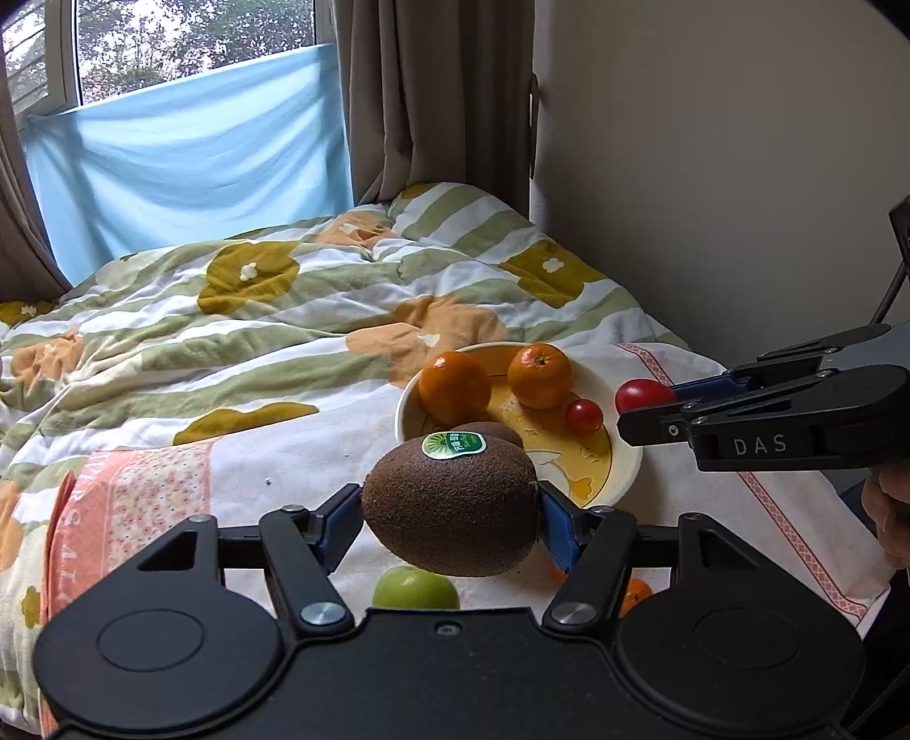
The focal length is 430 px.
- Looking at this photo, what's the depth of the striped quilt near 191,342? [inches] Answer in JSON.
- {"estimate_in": 28.3}
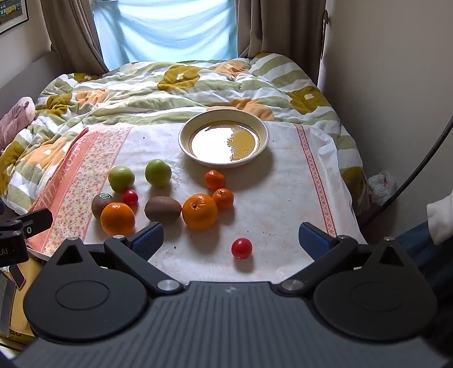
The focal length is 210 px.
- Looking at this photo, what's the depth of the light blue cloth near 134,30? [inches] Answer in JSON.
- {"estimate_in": 50.4}
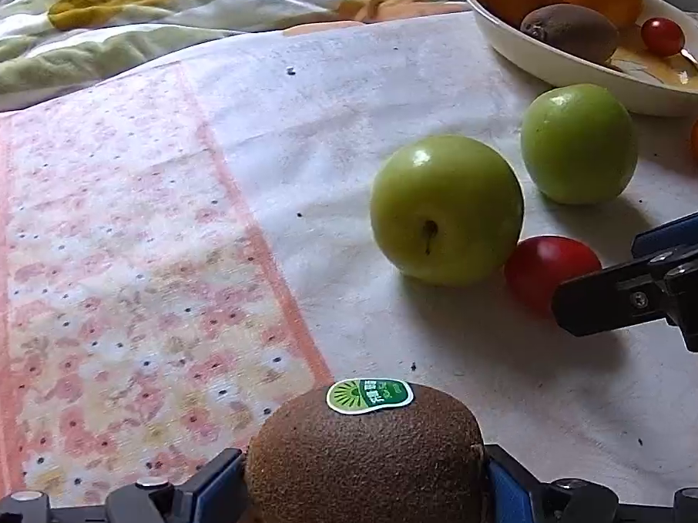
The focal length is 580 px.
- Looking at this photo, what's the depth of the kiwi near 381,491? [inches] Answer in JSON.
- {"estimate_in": 4.7}
